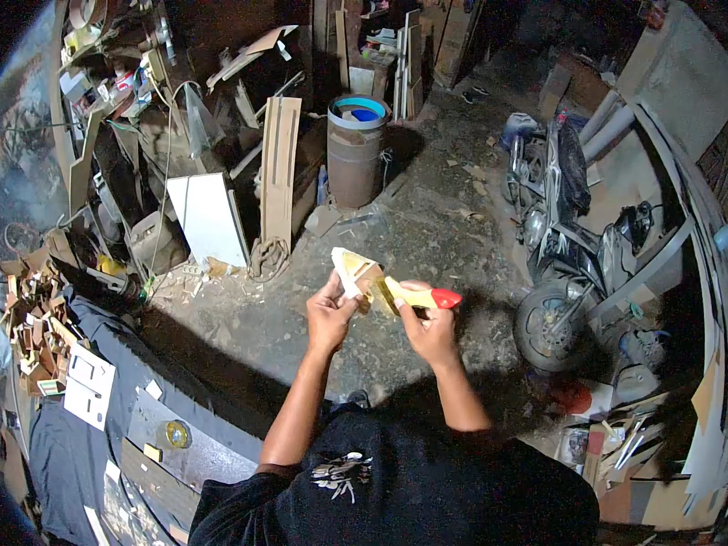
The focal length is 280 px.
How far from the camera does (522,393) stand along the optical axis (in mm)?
1375

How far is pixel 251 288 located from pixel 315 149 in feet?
3.046

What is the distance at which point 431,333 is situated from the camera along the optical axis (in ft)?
1.212

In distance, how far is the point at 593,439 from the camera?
0.831m

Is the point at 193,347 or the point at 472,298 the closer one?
the point at 193,347

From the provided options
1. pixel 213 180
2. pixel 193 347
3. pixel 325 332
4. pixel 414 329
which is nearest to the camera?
pixel 414 329

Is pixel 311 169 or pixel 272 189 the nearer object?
pixel 272 189

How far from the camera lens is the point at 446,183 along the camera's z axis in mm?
1985

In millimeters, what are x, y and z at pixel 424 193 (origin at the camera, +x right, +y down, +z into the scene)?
(435, -583, 1957)

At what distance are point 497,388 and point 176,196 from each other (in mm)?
2059

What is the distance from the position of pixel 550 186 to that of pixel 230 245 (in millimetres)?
1949

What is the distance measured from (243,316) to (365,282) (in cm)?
127.7

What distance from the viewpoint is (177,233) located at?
139.9 centimetres

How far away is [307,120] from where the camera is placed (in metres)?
1.609

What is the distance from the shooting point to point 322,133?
64.01 inches

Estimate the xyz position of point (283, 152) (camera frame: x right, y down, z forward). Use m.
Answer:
(-0.424, -0.621, 1.317)

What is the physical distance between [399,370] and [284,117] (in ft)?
4.647

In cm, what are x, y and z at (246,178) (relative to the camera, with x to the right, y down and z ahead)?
(-65.6, -52.7, 140.2)

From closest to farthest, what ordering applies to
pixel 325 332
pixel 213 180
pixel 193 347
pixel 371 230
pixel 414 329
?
pixel 414 329, pixel 325 332, pixel 213 180, pixel 193 347, pixel 371 230

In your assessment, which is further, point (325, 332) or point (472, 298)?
point (472, 298)

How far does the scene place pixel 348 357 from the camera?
1.459 meters

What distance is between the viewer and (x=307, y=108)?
2151 mm

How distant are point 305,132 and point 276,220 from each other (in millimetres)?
604
